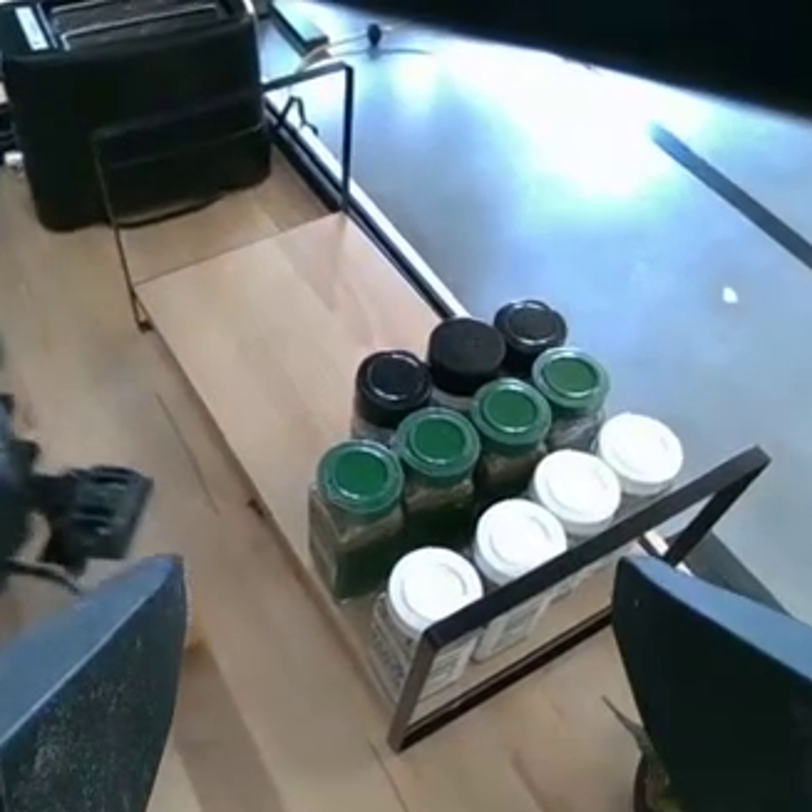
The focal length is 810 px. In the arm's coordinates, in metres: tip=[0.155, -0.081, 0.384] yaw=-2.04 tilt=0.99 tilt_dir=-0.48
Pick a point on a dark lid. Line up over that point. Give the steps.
Dark lid: pixel (530, 324)
Spot straight below the gripper: below the image
Error right in the image ≈ 0.115 m
Error up in the image ≈ 0.294 m
Image right, in the arm's axes = (cos(yaw), sin(yaw)) = (cos(-2.04), sin(-2.04)) = (-0.452, -0.892)
Image up, in the arm's axes = (-sin(yaw), cos(yaw)) = (0.892, -0.452)
Move = error right * image right + error up * image up = 0.115 * (-0.452, -0.892) + 0.294 * (0.892, -0.452) = (0.210, -0.235) m
Target = tip + move = (0.155, -0.081) + (0.210, -0.235) = (0.365, -0.316) m
Length of the move = sqrt(0.210^2 + (-0.235)^2) = 0.315 m
Already lined up (within 0.02 m)? 0.315 >= 0.02, so no
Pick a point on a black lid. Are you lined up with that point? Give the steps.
Black lid: pixel (465, 338)
Spot straight below the gripper: below the image
Error right in the image ≈ 0.074 m
Error up in the image ≈ 0.278 m
Image right, in the arm's axes = (cos(yaw), sin(yaw)) = (cos(-2.04), sin(-2.04)) = (-0.452, -0.892)
Image up, in the arm's axes = (-sin(yaw), cos(yaw)) = (0.892, -0.452)
Move = error right * image right + error up * image up = 0.074 * (-0.452, -0.892) + 0.278 * (0.892, -0.452) = (0.215, -0.192) m
Target = tip + move = (0.155, -0.081) + (0.215, -0.192) = (0.370, -0.273) m
Length of the move = sqrt(0.215^2 + (-0.192)^2) = 0.288 m
Lined up (within 0.02 m)? 0.288 >= 0.02, so no
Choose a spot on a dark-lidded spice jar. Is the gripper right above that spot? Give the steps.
Dark-lidded spice jar: pixel (438, 438)
Spot straight below the gripper: below the image
Error right in the image ≈ 0.054 m
Error up in the image ≈ 0.208 m
Image right, in the arm's axes = (cos(yaw), sin(yaw)) = (cos(-2.04), sin(-2.04)) = (-0.452, -0.892)
Image up, in the arm's axes = (-sin(yaw), cos(yaw)) = (0.892, -0.452)
Move = error right * image right + error up * image up = 0.054 * (-0.452, -0.892) + 0.208 * (0.892, -0.452) = (0.161, -0.142) m
Target = tip + move = (0.155, -0.081) + (0.161, -0.142) = (0.316, -0.223) m
Length of the move = sqrt(0.161^2 + (-0.142)^2) = 0.215 m
Lined up (within 0.02 m)? 0.215 >= 0.02, so no
